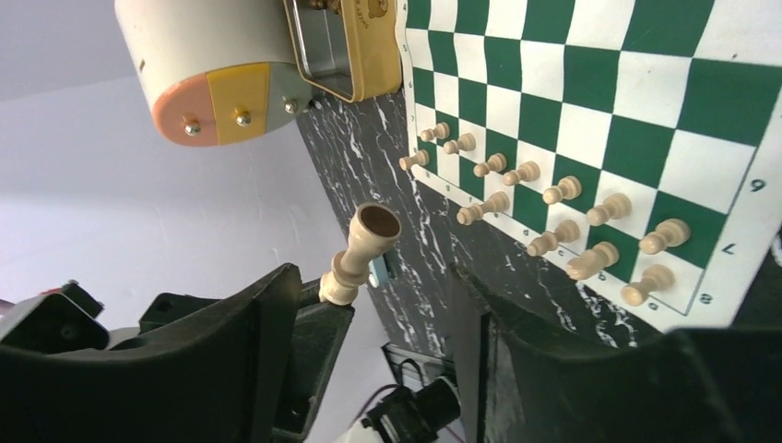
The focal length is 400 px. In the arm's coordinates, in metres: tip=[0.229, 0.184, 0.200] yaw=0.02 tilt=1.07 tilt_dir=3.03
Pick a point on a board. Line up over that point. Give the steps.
Board: pixel (611, 89)
Going straight down, the gripper lands at: (670, 143)
Error right in the image ~ -0.043 m
Error up in the image ~ 0.013 m
Image right, in the arm's axes = (cos(yaw), sin(yaw)) = (cos(0.02), sin(0.02)) = (1.000, 0.020)
Image up, in the arm's axes = (-sin(yaw), cos(yaw)) = (-0.020, 1.000)
Move = error right * image right + error up * image up = -0.043 * (1.000, 0.020) + 0.013 * (-0.020, 1.000) = (-0.043, 0.012) m
New position = tip + move = (0.229, 0.184) + (-0.043, 0.012) = (0.186, 0.196) m
Distance to move = sqrt((-0.043)**2 + 0.012**2) = 0.045 m
Lined up already (within 0.02 m)? 0.045 >= 0.02, so no
